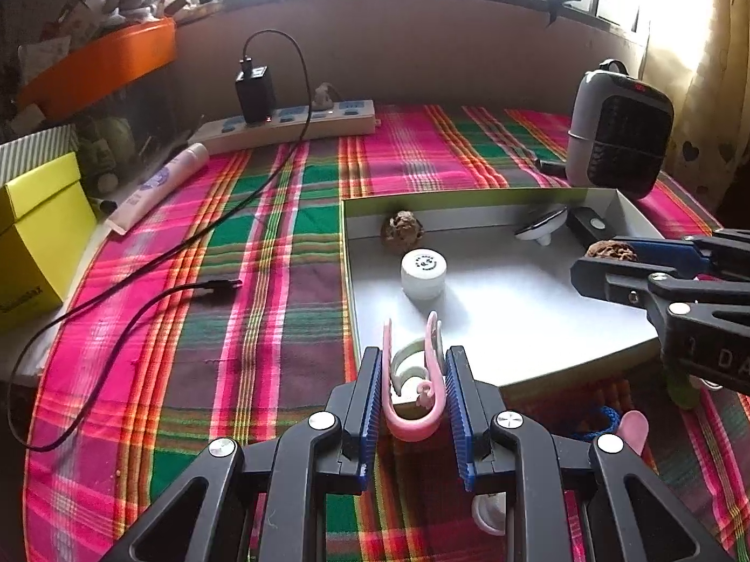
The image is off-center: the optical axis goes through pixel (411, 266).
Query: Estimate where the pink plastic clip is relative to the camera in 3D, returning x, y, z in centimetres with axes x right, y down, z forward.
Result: (0.6, 4.2, 11.1)
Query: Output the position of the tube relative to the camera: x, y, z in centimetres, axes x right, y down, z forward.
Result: (-25.3, -12.7, 30.0)
